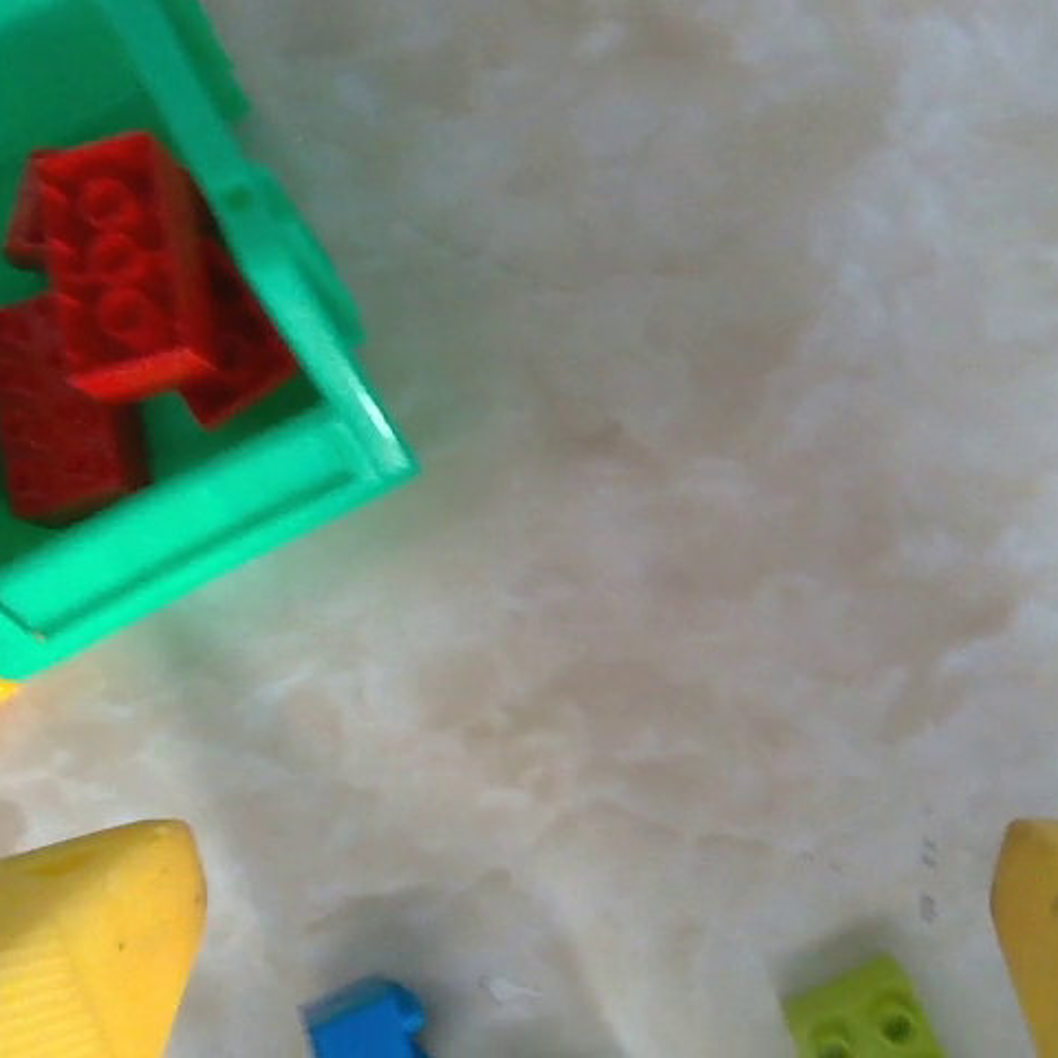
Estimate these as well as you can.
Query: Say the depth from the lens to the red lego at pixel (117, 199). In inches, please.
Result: Around 9 in.
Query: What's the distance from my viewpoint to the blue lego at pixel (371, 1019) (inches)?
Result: Around 8 in.
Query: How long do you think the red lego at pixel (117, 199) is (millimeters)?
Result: Around 67 mm.
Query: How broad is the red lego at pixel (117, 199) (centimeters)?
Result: Around 4 cm.
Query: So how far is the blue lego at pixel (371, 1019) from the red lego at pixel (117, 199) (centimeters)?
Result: Around 22 cm.
